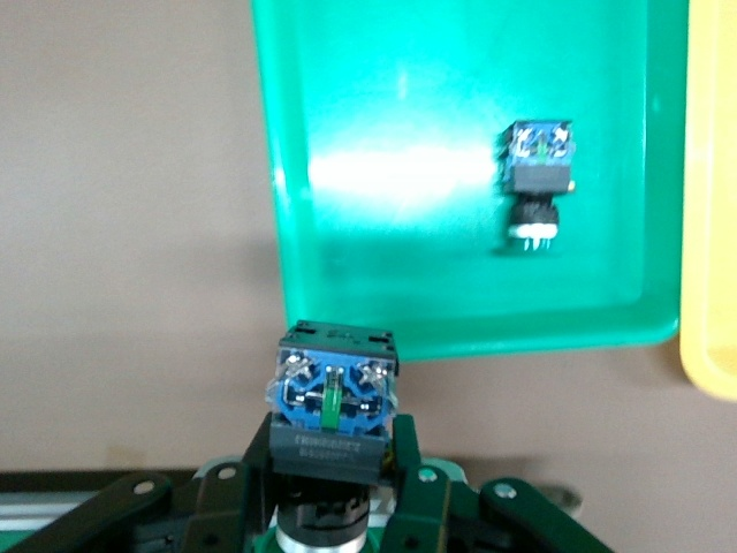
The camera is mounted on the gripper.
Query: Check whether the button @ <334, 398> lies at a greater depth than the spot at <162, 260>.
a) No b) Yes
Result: a) No
